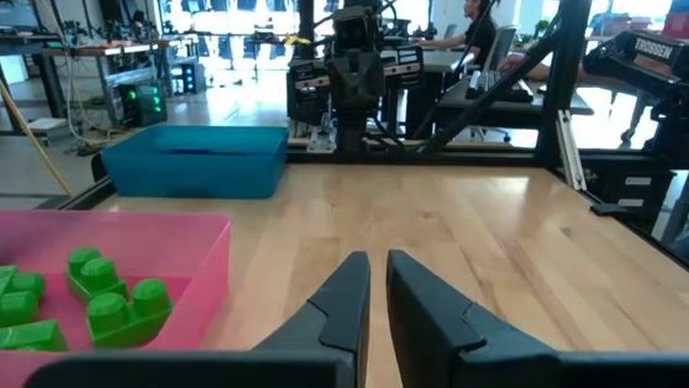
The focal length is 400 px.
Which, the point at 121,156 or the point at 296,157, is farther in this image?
the point at 296,157

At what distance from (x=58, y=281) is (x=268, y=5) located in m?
4.37

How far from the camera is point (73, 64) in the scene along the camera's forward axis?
13.585 feet

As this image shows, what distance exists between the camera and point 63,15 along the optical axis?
404.8cm

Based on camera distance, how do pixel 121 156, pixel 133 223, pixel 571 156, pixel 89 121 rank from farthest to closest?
1. pixel 89 121
2. pixel 571 156
3. pixel 121 156
4. pixel 133 223

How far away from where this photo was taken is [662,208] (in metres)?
0.77

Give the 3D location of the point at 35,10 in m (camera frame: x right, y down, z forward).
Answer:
(-2.946, -1.746, 3.778)

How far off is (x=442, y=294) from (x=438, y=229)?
1.463 ft

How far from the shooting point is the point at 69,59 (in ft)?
13.05

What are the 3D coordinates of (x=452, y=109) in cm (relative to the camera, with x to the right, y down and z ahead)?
(25.3, -19.8, 94.9)

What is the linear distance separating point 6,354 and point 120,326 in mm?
86

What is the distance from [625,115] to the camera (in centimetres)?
384.2

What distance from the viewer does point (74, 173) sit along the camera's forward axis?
3.09m

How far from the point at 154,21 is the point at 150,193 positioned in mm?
4398

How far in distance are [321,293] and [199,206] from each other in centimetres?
52.7

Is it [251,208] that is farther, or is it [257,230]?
[251,208]

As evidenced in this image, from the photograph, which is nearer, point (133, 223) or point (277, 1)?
point (133, 223)

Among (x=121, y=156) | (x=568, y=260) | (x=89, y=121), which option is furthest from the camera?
(x=89, y=121)

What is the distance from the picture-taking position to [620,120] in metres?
3.74

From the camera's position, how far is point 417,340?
0.245 ft

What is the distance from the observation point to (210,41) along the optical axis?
4480 millimetres

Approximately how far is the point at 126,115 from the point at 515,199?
477.6 cm

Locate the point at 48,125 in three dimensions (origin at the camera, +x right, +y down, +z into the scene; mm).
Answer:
(-2977, -689, 3964)
